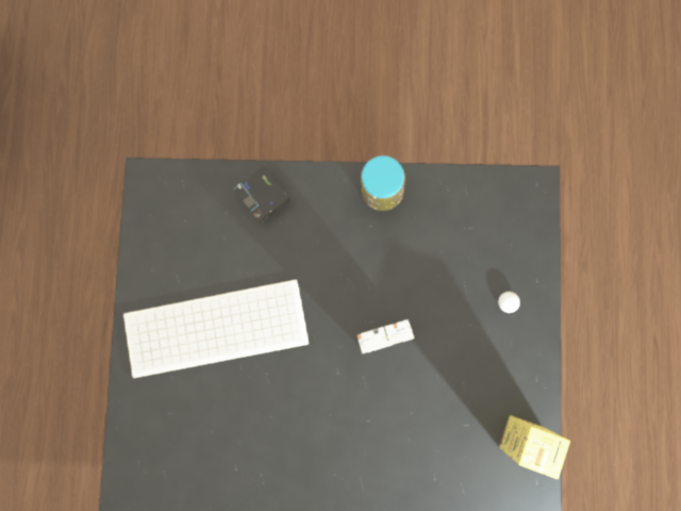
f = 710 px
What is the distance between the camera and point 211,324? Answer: About 1.41 m.
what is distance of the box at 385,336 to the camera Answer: About 1.22 m.
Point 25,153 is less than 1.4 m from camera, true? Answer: No.
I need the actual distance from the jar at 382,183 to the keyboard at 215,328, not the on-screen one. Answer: About 0.44 m.
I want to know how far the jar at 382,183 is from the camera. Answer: About 1.32 m.
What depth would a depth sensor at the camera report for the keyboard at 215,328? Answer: About 1.41 m.
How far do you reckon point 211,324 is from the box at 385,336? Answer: About 0.39 m.
